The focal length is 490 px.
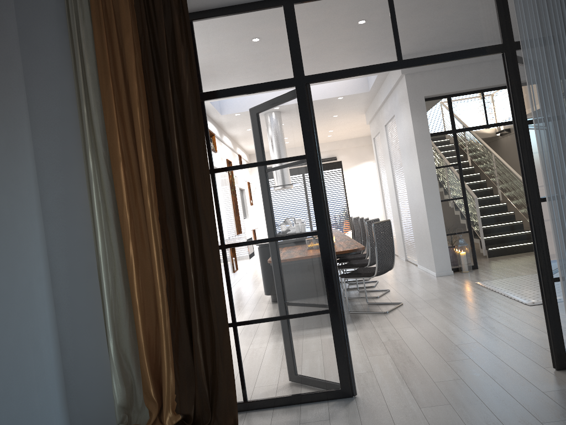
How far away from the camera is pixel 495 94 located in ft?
24.7

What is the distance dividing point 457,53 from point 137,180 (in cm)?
223

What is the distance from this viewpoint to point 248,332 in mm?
3271

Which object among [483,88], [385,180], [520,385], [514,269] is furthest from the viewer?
[385,180]

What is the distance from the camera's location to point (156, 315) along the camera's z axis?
300cm

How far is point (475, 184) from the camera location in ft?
34.3

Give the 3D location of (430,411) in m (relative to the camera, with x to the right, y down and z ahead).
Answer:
(0.85, 1.23, 2.84)

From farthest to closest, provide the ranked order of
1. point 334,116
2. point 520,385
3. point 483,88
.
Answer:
1. point 334,116
2. point 483,88
3. point 520,385

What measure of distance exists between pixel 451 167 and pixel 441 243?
1175 millimetres

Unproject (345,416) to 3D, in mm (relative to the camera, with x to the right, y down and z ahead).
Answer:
(376, 1302, 2939)

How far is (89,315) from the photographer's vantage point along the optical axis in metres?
3.11

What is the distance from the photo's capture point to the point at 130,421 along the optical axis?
3.03m

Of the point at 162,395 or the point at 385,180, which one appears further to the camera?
the point at 385,180

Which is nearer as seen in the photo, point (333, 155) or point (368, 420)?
point (368, 420)

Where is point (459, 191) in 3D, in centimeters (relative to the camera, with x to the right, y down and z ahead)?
(270, -12, 752)

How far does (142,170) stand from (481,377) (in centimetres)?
256

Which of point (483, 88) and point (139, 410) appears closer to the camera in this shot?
point (139, 410)

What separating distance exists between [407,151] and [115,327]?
6.10 metres

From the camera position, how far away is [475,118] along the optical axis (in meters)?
7.53

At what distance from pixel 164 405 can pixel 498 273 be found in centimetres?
543

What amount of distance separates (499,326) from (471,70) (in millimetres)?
4424

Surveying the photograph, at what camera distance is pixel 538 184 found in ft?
10.5

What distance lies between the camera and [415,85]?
24.3 ft
